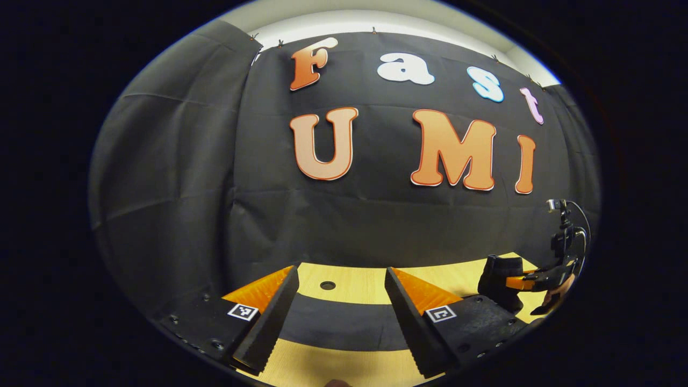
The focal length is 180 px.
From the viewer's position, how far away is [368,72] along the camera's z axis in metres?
0.47

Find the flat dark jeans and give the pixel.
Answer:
(344, 325)

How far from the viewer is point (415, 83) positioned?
44.9 cm

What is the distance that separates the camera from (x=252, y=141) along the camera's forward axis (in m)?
0.61

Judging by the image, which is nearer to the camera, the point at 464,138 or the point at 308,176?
the point at 464,138

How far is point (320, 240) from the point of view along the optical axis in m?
0.68

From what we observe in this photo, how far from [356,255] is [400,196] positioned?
0.32 meters

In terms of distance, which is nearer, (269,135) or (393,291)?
(393,291)

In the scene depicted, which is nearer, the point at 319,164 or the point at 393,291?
the point at 393,291

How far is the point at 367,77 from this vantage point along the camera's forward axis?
1.589ft

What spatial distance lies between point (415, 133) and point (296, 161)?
46.0 centimetres

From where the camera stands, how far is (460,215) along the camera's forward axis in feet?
1.83

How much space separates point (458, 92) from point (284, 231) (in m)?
0.94

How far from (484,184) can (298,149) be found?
2.439 feet

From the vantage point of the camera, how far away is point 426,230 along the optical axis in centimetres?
58.6

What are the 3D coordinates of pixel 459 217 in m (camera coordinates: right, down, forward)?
(0.455, 0.092, 0.561)

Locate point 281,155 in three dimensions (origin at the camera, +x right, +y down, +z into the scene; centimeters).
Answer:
(-24.4, -18.8, 63.5)

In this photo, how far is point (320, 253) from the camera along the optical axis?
682 mm

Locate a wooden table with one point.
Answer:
[355, 287]
